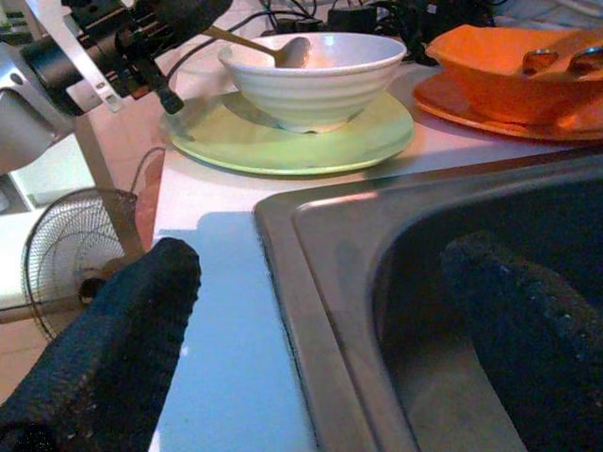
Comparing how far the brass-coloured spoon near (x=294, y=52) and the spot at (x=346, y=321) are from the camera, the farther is the brass-coloured spoon near (x=294, y=52).
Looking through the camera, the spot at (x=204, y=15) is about 0.25 metres away.
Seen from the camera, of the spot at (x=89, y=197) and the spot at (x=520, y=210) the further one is the spot at (x=89, y=197).
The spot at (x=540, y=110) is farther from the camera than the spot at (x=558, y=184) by 0.04 metres.
